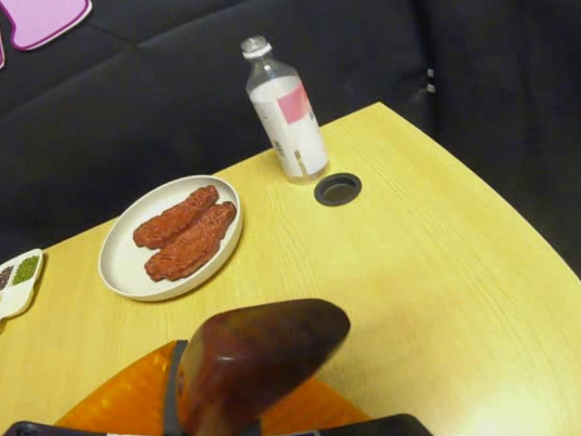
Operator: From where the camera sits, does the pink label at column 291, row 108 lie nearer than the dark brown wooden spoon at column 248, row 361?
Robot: No.
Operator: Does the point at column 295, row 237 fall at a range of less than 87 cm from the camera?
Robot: Yes.
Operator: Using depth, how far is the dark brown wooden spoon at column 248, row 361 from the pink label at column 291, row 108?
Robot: approx 330 mm
